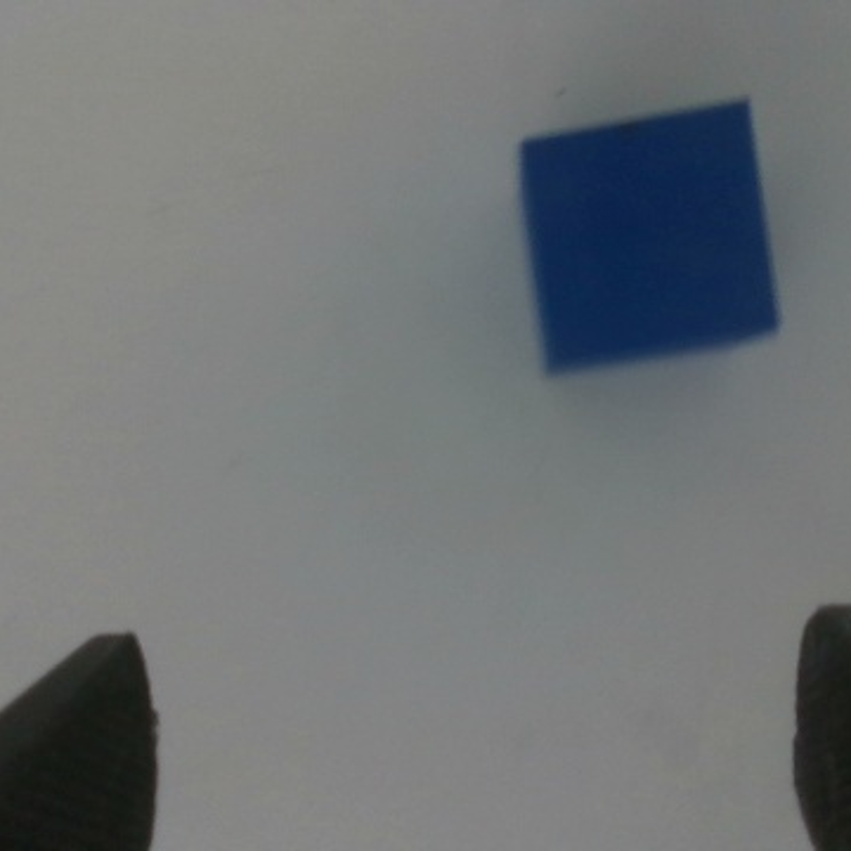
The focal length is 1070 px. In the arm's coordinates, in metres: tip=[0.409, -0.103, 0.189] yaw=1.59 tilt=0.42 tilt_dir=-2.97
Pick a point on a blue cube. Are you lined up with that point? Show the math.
Blue cube: pixel (651, 235)
Going straight down, the gripper lands at: (519, 559)
Offset right in the picture ≈ 0.032 m
Offset up in the picture ≈ 0.071 m
Picture right, in the arm's axes = (cos(yaw), sin(yaw)) = (cos(1.59), sin(1.59)) = (-0.019, 1.000)
Picture up, in the arm's axes = (-sin(yaw), cos(yaw)) = (-1.000, -0.019)
Move = offset right × picture right + offset up × picture up = 0.032 × (-0.019, 1.000) + 0.071 × (-1.000, -0.019) = (-0.072, 0.031) m
Target = tip + move = (0.409, -0.103) + (-0.072, 0.031) = (0.337, -0.072) m
Distance to move = √((-0.072)² + 0.031²) = 0.078 m
Lined up (within 0.02 m)? 0.078 ≥ 0.02, so no
